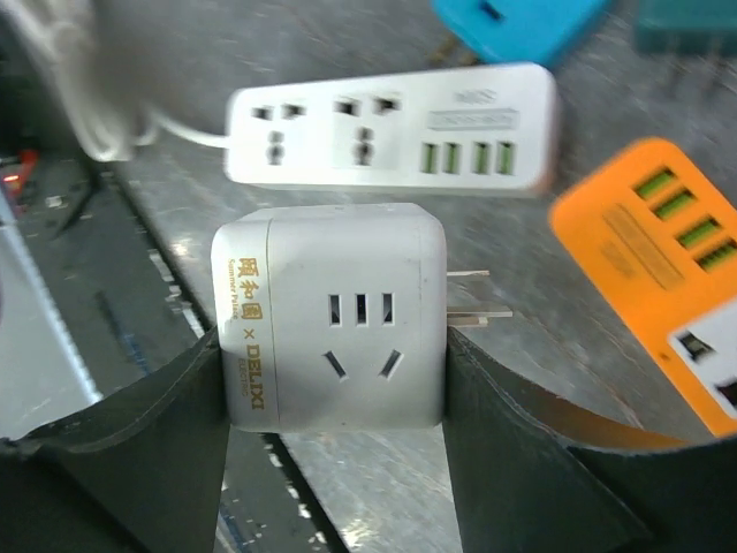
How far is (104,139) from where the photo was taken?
31.4cm

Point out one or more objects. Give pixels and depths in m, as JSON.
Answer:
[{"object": "cube plug", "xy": [329, 333], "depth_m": 0.119}, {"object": "white power strip", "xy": [392, 121], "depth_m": 0.219}, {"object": "white cube adapter", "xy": [316, 277], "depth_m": 0.116}]

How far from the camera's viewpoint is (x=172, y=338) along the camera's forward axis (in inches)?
12.71

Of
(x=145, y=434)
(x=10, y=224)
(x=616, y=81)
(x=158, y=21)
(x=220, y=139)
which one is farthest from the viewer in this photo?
(x=10, y=224)

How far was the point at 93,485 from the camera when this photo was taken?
5.9cm

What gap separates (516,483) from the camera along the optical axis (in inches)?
3.27

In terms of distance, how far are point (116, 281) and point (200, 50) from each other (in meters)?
0.167

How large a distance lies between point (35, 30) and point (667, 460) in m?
0.424

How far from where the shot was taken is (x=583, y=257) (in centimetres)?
18.8

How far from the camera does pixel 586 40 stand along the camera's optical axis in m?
0.211

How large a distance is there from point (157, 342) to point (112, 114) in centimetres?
15.8

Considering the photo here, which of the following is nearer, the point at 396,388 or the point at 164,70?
the point at 396,388

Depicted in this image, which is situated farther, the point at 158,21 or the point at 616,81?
the point at 158,21

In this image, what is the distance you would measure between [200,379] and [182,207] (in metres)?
0.237

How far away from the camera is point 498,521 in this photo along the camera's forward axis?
9.3cm

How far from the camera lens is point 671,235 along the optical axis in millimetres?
176

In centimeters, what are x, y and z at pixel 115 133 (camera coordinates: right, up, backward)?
(-16.6, 9.4, -31.8)

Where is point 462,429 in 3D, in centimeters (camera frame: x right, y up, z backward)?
(2.2, -3.6, -11.8)
